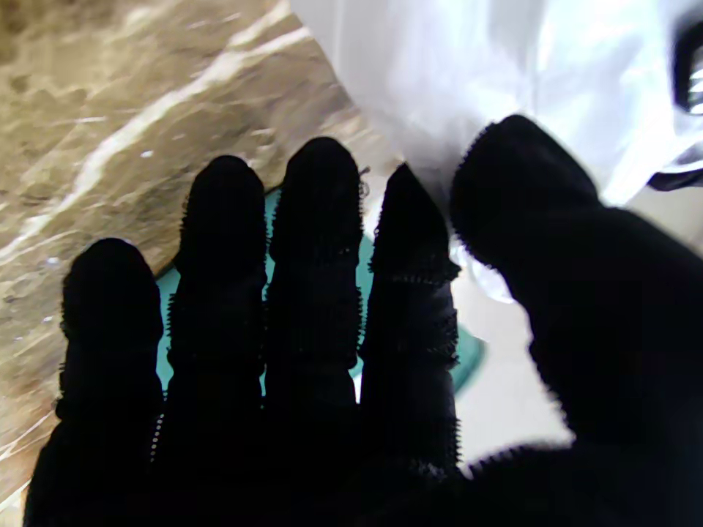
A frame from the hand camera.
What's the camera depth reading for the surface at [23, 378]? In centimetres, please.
18.5 centimeters.
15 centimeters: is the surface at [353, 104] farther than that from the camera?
Yes.
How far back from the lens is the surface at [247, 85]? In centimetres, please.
13.7 centimeters.
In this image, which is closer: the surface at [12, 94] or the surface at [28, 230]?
The surface at [12, 94].
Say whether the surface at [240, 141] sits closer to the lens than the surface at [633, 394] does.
No.
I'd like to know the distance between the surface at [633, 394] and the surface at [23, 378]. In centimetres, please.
24.5 centimeters.
